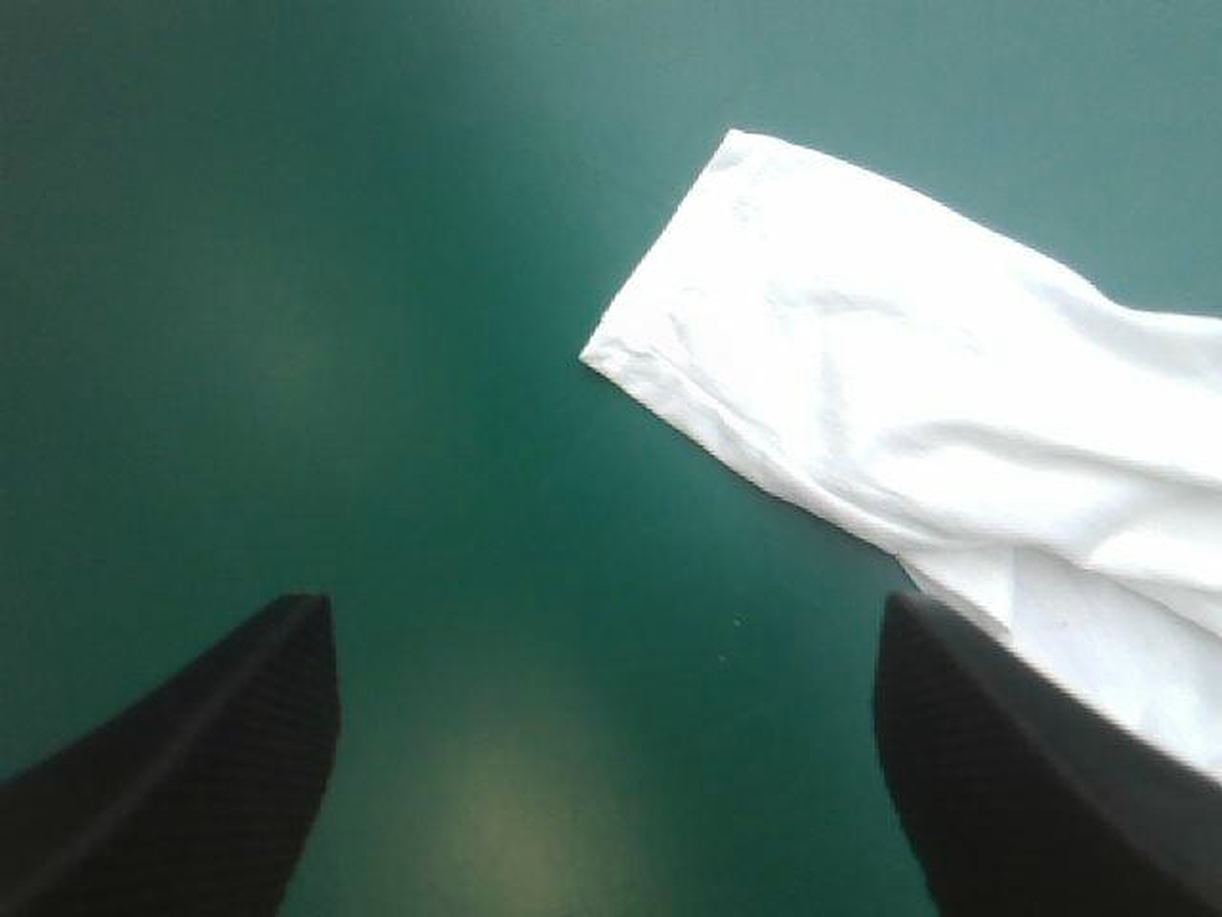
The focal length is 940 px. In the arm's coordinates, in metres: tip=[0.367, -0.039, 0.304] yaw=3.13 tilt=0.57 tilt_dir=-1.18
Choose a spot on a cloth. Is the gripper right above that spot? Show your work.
Cloth: pixel (913, 377)
Going straight down, the gripper lands at: (760, 591)
Gap right in the image: about 0.056 m
Gap up in the image: about 0.073 m
Image right, in the arm's axes = (cos(yaw), sin(yaw)) = (cos(3.13), sin(3.13)) = (-1.000, 0.012)
Image up, in the arm's axes = (-sin(yaw), cos(yaw)) = (-0.012, -1.000)
Move = gap right * image right + gap up * image up = 0.056 * (-1.000, 0.012) + 0.073 * (-0.012, -1.000) = (-0.057, -0.072) m
New position = tip + move = (0.367, -0.039) + (-0.057, -0.072) = (0.310, -0.111) m
Distance to move = sqrt((-0.057)^2 + (-0.072)^2) = 0.092 m
Lined up (within 0.02 m)? 0.092 >= 0.02, so no
